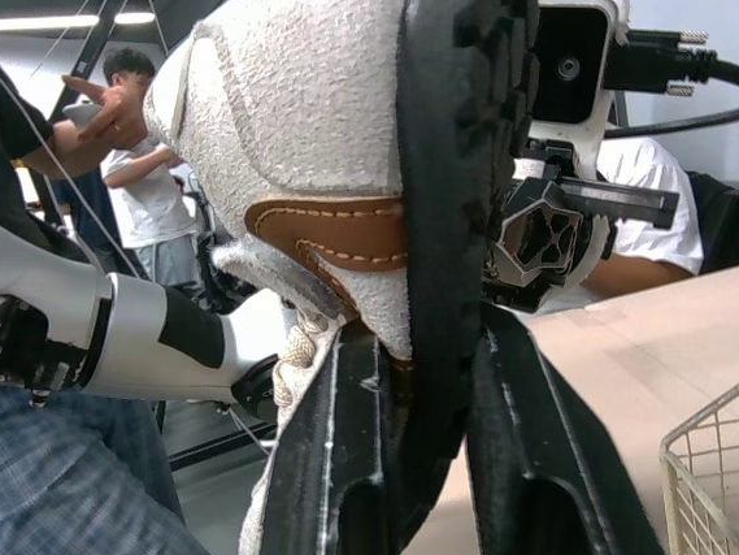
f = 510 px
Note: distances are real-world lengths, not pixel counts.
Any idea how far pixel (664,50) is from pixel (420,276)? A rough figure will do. 6 in
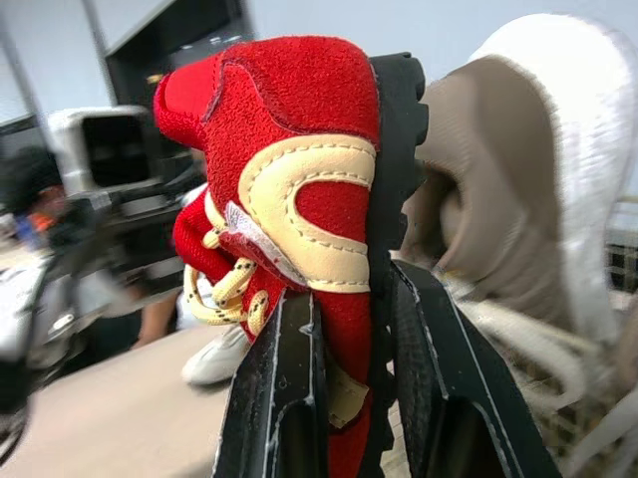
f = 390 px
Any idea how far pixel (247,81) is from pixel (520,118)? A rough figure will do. 6 in
